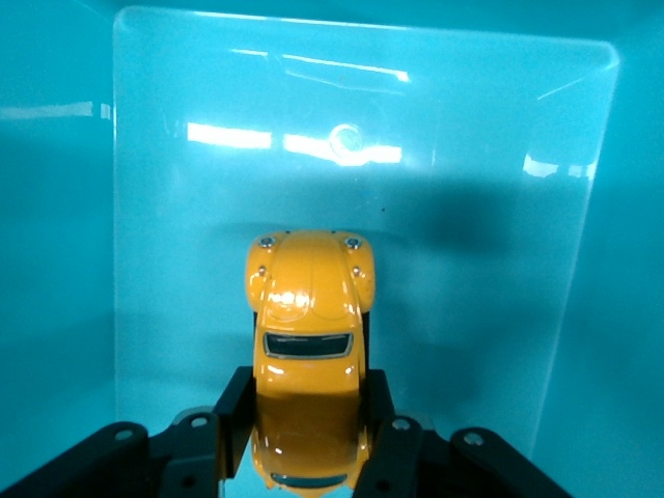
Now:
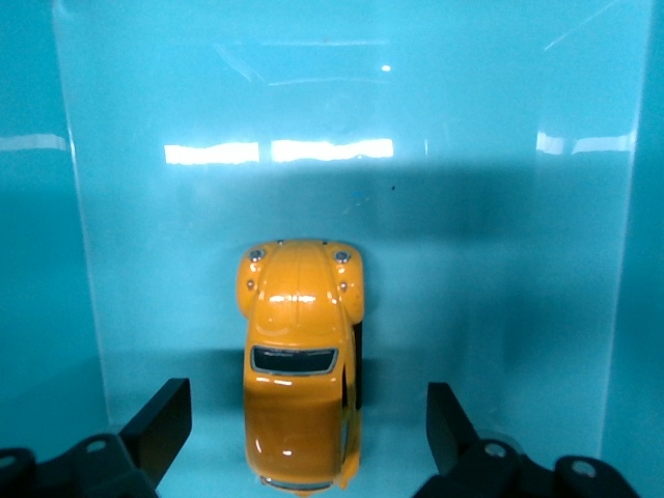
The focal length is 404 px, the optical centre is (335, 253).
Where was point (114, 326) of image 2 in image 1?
[130, 296]
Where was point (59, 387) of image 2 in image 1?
[80, 342]
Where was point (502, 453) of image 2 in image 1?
on the gripper
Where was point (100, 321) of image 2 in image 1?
[118, 290]
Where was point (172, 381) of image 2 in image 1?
on the gripper
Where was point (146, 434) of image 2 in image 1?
on the gripper
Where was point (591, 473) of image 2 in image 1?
on the gripper
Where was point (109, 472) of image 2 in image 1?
on the gripper
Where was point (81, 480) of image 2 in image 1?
on the gripper
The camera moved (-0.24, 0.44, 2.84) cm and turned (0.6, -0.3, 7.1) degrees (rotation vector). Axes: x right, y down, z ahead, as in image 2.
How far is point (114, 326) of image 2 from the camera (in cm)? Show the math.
Same point in image 1: (130, 296)
Lens distortion: small
Corrected for the turn = (130, 296) rotated by (-0.6, 0.3, -7.1) degrees = (139, 325)
Disparity in x = 139 - 114 = 25 px
Pixels from centre = 139 - 335 = -196 px
Depth = (focal length * move right - pixels from centre * move ahead) / disparity = (404 * (-0.24) - (-196) * 2.84) / 25 = (-96.96 - (-556.64)) / 25 = 459.68 / 25 = 18.4 cm
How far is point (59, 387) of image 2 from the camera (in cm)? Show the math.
Same point in image 1: (80, 342)
Lens distortion: small
Corrected for the turn = (80, 342) rotated by (-0.6, 0.3, -7.1) degrees = (95, 377)
Disparity in x = 95 - 59 = 36 px
Pixels from centre = 95 - 335 = -240 px
Depth = (focal length * move right - pixels from centre * move ahead) / disparity = (404 * (-0.24) - (-240) * 2.84) / 36 = (-96.96 - (-681.6)) / 36 = 584.64 / 36 = 16.2 cm
